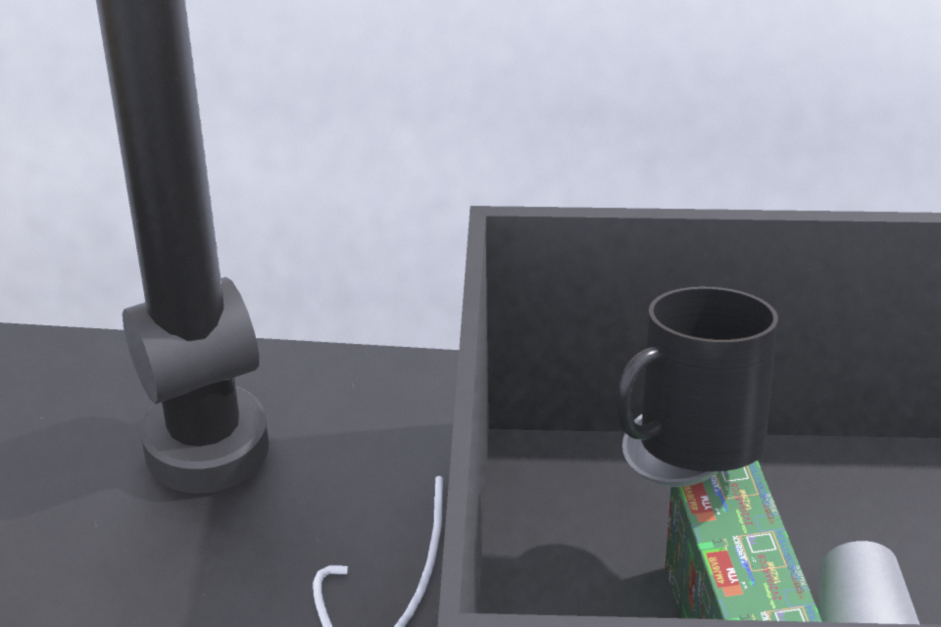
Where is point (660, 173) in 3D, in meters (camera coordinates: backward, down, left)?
(-1.800, -0.132, -0.180)

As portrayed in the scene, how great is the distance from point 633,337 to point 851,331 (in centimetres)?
16.5

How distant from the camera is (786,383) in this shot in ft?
4.86

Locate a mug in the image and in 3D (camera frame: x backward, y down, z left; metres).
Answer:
(703, 379), at (-1.250, 0.044, -0.153)

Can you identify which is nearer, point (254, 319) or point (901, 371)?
point (901, 371)

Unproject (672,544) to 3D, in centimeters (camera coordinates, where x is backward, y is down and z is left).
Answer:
(-137.4, 16.7, -14.6)

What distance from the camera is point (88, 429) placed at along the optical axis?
154.0 cm

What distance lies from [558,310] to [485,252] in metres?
0.08

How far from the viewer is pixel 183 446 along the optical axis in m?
1.47

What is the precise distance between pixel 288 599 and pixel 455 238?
1.869 ft

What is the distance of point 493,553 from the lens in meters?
1.43

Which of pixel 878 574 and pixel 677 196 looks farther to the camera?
pixel 677 196

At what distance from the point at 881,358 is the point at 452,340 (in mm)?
609

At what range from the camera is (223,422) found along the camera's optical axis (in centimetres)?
146.9

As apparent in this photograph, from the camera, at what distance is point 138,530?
145.5 cm

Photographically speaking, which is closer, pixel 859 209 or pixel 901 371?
pixel 901 371

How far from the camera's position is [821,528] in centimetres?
144.0

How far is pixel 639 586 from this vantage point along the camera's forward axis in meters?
1.40
